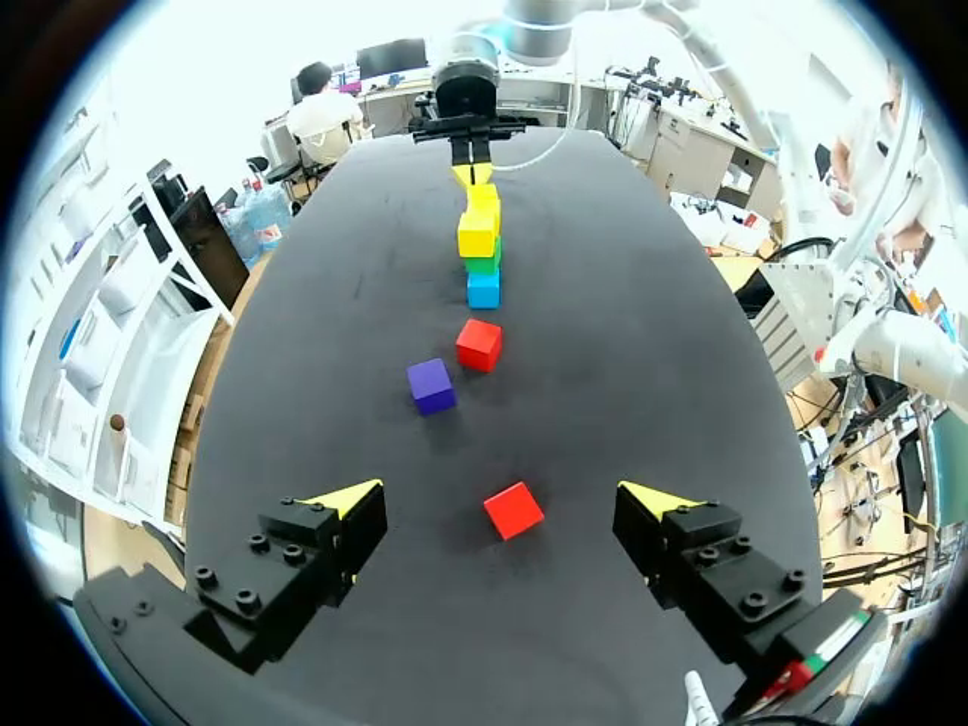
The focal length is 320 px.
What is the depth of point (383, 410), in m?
0.261
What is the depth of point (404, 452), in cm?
24.2
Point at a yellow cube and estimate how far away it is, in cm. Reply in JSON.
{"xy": [478, 226], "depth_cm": 25.4}
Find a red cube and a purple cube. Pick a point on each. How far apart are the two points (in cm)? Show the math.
Red cube: at (478, 341), depth ≈ 26.4 cm
Purple cube: at (431, 389), depth ≈ 24.0 cm
Difference across the image ≈ 5.2 cm
Depth difference = 26.4 - 24.0 = 2.4 cm
Straight-line distance = √(difference across the image² + depth difference²) = √(5.2² + 2.4²) = 5.7 cm
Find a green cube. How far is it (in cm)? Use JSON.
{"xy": [478, 265], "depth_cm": 29.2}
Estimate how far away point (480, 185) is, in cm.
29.8
